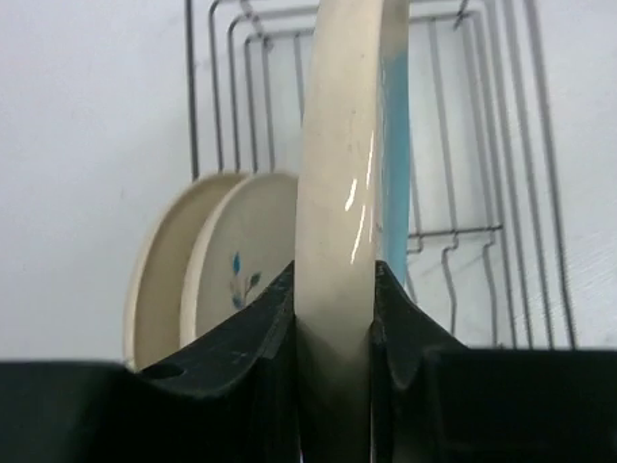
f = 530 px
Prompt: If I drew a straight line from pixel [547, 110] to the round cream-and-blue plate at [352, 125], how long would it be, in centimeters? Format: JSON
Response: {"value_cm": 40.2}

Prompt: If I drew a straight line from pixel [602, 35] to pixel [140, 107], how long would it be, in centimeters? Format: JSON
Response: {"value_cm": 42.6}

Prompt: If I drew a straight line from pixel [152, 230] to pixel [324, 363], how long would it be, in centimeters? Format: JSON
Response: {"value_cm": 22.1}

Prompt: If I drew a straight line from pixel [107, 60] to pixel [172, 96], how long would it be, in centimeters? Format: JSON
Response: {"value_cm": 7.5}

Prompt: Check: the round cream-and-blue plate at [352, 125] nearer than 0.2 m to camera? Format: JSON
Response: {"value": true}

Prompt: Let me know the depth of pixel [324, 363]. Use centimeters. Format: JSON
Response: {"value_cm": 10.6}

